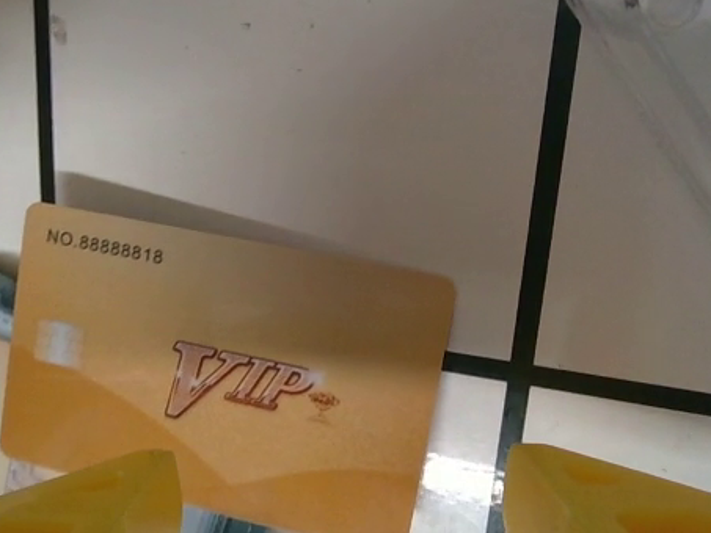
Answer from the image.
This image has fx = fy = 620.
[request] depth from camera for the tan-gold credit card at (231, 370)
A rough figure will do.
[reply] Around 117 mm
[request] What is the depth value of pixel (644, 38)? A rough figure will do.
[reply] Around 94 mm
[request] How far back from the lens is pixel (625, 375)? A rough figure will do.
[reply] Around 107 mm
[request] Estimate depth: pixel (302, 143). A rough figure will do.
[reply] Around 112 mm
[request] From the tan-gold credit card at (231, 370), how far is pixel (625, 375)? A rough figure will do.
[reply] Around 70 mm
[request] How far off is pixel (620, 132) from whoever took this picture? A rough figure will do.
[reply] Around 99 mm
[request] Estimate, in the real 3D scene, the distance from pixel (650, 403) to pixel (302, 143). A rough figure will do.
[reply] Around 75 mm
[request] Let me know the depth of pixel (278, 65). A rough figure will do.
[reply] Around 110 mm
